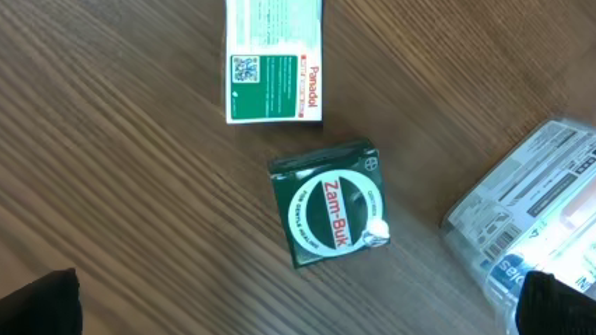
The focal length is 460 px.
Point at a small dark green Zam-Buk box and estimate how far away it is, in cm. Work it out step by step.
Location: (326, 181)
Opposite edges: (320, 150), (347, 253)
Size in the image = √((347 - 320)² + (253 - 150)²) = 106 px
True size ≈ 6.3 cm
Distance from the camera = focal length · true size / size in the image = 460 · 6.3 / 106 = 27.3 cm
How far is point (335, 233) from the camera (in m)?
0.264
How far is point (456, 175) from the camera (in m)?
0.296
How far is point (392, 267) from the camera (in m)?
0.307
